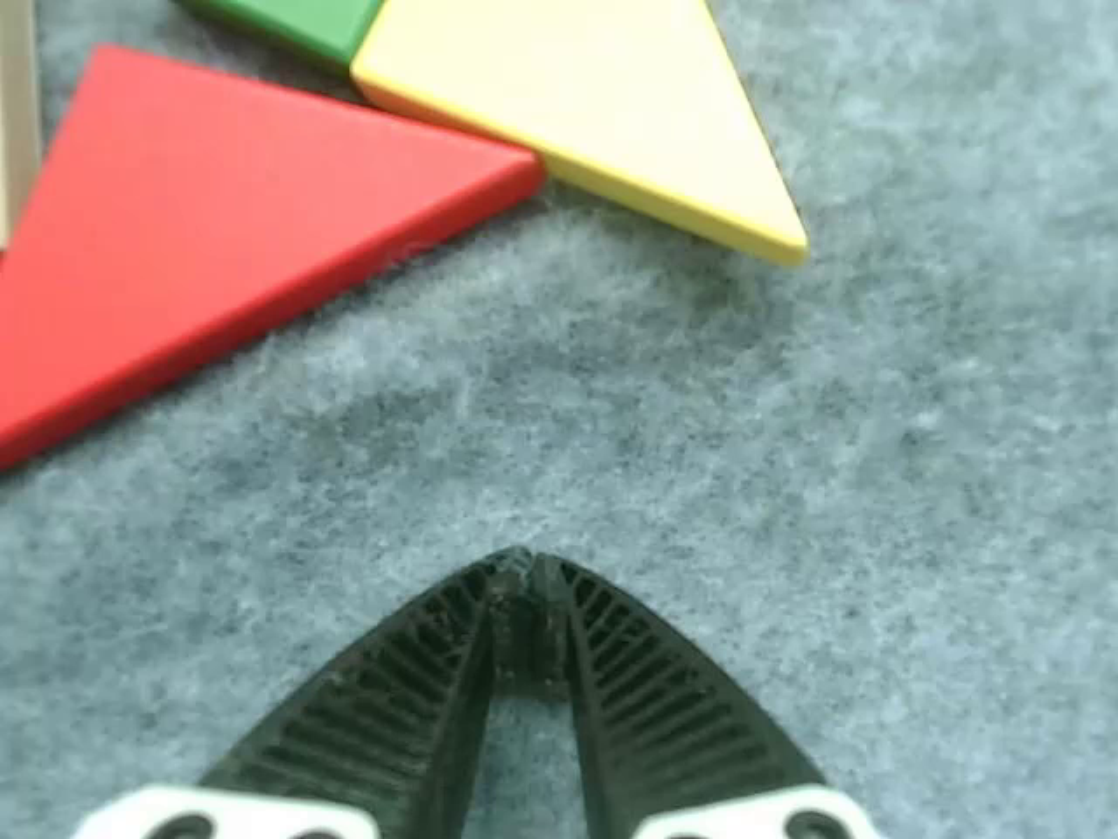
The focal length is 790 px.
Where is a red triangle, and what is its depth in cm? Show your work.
Pixel: (207, 201)
Opposite edges: (133, 53), (275, 326)
Size in the image = sqrt((275 - 133)**2 + (326 - 53)**2) = 308 px
Physical size ~ 4.3 cm
Distance = focal length * physical size / size in the image = 790 * 4.3 / 308 = 11.0 cm
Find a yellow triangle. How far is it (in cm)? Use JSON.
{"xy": [622, 91], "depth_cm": 10.7}
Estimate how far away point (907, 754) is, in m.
0.117
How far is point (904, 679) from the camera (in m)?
0.117
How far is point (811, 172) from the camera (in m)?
0.117
